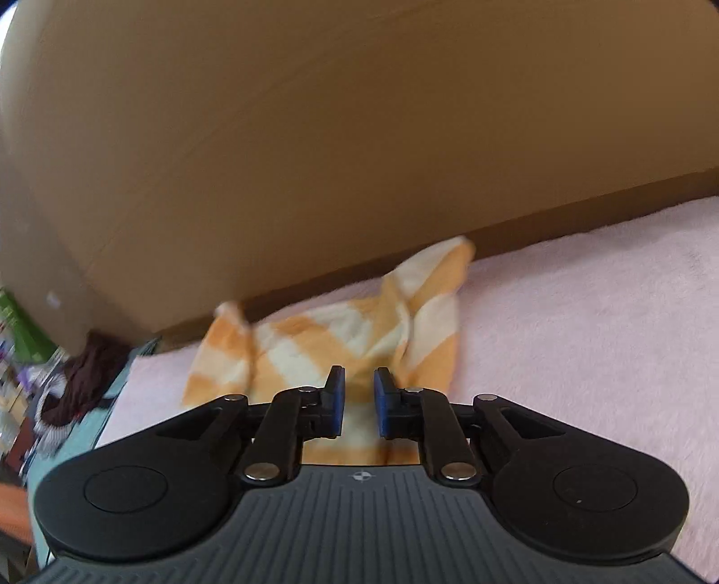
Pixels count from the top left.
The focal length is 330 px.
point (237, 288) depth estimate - 300 millimetres
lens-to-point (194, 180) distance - 215 millimetres
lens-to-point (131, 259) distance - 300 millimetres
